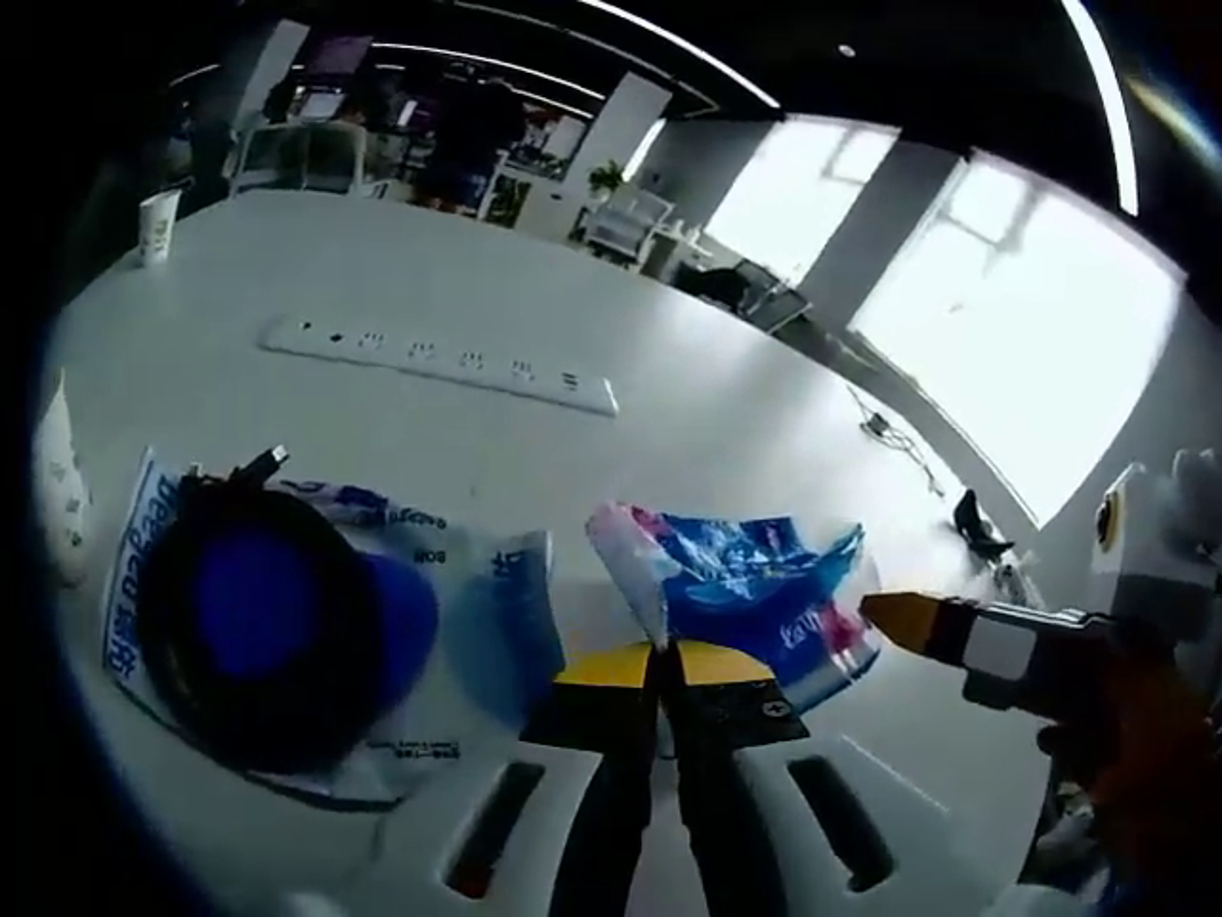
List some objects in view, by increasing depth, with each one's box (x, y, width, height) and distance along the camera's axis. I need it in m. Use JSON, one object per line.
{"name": "blue white plastic bag", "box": [101, 449, 462, 357], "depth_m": 0.135}
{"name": "blue white plastic bag", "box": [586, 504, 292, 207], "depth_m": 0.141}
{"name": "white power strip", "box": [260, 317, 359, 99], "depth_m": 0.312}
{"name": "office chair", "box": [743, 287, 68, 47], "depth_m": 1.784}
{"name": "office chair", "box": [731, 258, 54, 61], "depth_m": 2.271}
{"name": "office chair", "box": [584, 185, 90, 81], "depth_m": 2.582}
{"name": "green potted plant", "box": [588, 160, 36, 43], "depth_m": 2.643}

